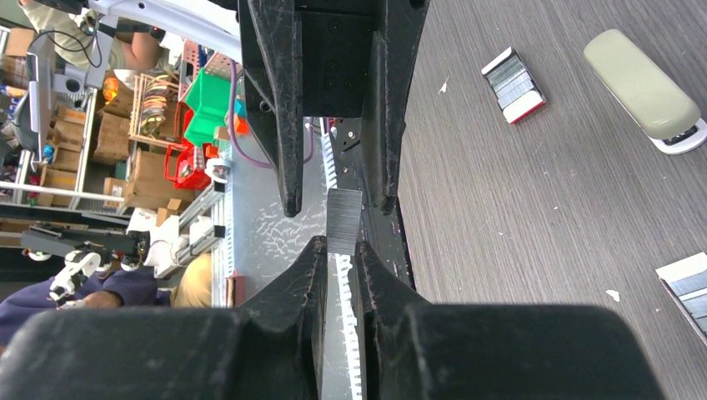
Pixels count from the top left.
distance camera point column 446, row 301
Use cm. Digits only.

39.3

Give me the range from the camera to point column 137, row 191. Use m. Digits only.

3.031

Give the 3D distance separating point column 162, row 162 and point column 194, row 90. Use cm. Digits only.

254.7

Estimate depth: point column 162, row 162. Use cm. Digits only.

314.2

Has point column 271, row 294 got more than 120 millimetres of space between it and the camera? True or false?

False.

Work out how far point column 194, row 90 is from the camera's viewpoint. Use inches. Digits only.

36.1

